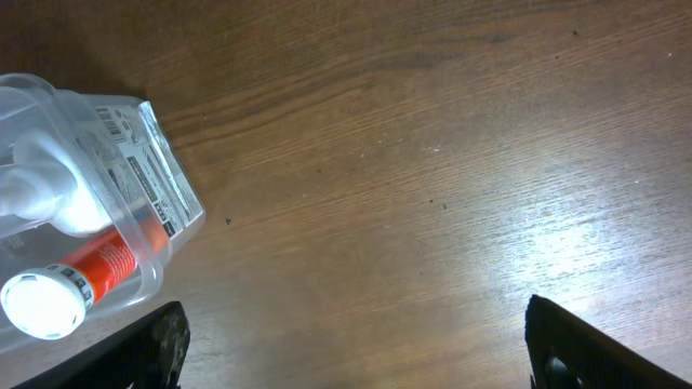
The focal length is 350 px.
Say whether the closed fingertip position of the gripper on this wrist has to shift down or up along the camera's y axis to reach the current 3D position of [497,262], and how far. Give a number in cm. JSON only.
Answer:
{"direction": "down", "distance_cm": 2.2}

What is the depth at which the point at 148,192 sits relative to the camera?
21.9cm

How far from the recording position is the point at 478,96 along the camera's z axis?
253mm

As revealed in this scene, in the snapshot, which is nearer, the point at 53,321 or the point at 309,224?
the point at 53,321

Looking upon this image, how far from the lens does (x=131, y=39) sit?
0.254m

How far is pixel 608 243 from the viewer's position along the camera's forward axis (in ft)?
0.917

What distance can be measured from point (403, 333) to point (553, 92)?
229 mm

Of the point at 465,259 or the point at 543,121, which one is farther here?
the point at 465,259

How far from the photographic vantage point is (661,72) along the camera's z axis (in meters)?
0.242

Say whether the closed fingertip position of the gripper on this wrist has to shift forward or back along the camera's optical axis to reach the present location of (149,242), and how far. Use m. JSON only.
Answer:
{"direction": "forward", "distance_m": 0.108}

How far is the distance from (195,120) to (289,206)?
98mm

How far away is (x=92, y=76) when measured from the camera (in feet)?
0.862

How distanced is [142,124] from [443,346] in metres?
0.305

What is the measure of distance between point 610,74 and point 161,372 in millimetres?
309

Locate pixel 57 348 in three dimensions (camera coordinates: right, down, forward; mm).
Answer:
(-280, 153, 342)

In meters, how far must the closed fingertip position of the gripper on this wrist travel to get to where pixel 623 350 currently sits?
0.061

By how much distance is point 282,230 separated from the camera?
291 millimetres

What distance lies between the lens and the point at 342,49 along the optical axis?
0.815 ft

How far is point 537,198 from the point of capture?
0.893 ft

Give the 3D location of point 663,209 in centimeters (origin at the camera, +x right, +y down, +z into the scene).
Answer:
(24.8, 1.2, 26.9)

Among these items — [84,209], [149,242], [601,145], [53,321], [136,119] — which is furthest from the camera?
[601,145]

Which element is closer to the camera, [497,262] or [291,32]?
[291,32]

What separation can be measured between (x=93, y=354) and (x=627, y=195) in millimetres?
336

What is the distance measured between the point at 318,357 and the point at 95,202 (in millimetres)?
232

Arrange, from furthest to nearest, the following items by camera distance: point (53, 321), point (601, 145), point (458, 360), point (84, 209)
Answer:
point (458, 360) → point (601, 145) → point (84, 209) → point (53, 321)

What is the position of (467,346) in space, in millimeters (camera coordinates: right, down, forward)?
(112, 138, 314)

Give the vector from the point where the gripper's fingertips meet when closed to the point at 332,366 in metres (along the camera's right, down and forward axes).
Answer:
(-0.010, 0.128, 0.233)
